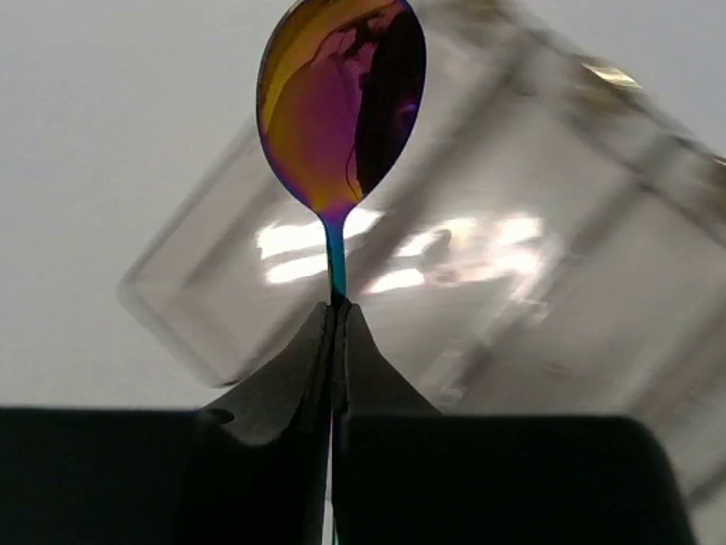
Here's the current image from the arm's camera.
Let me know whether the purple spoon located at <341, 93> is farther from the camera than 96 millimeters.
yes

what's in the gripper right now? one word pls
Spoon

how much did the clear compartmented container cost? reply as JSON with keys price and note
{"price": null, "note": "can't tell the price from a photo"}

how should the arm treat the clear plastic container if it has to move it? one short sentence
Grip it gently by a side wall so the plastic doesn't crack.

